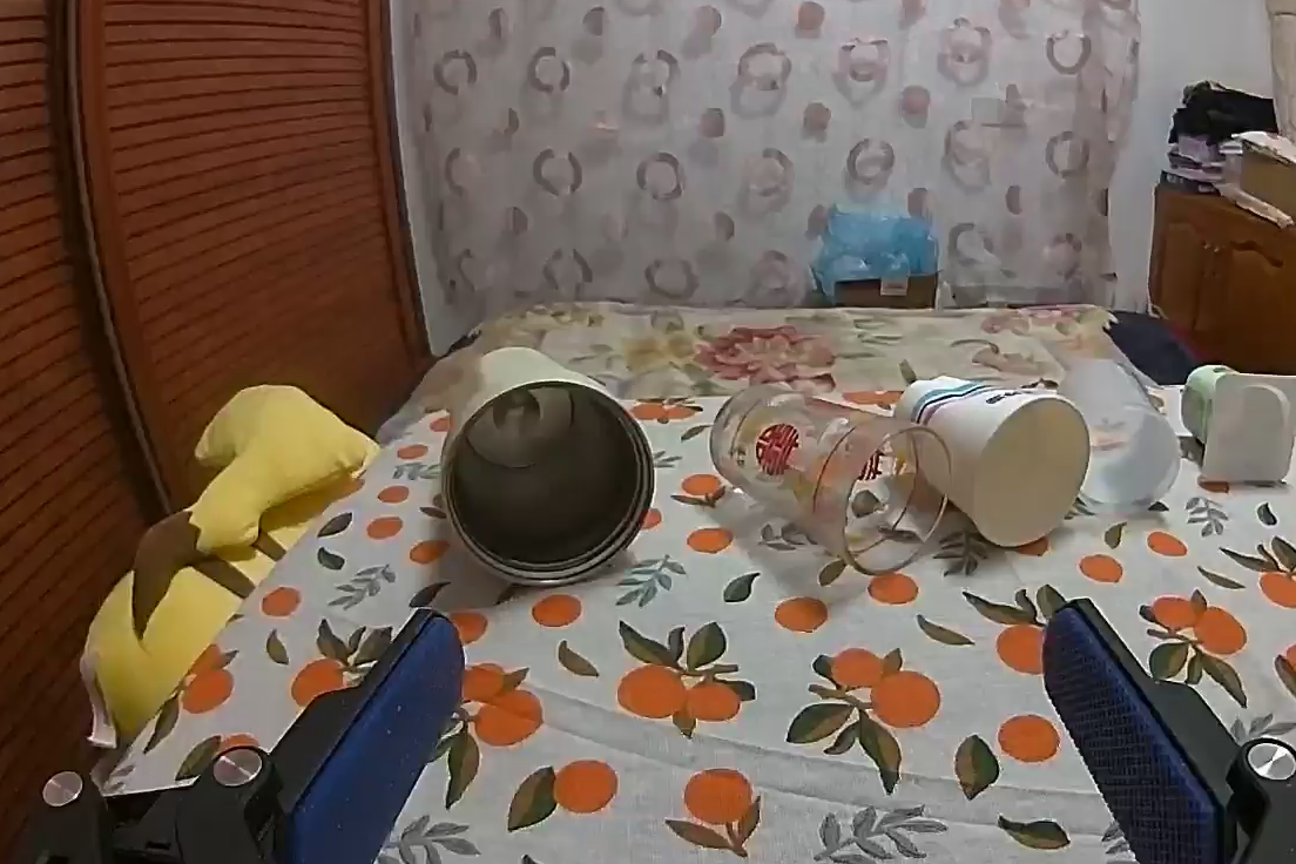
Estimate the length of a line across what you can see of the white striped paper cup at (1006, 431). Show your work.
True span ≈ 6.6 cm
Endpoints: (944, 493), (1051, 388)
Apparent span = sqrt((1051 - 944)^2 + (493 - 388)^2) = 150 px
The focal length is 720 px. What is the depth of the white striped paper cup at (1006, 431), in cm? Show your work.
Distance = focal length * true span / apparent span = 720 * 6.6 / 150 = 31.7 cm
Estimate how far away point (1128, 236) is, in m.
2.149
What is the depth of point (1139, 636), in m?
0.249
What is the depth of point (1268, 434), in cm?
33.5
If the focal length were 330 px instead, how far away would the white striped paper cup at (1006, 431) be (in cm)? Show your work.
Distance = focal length * true span / apparent span = 330 * 6.6 / 150 = 14.5 cm
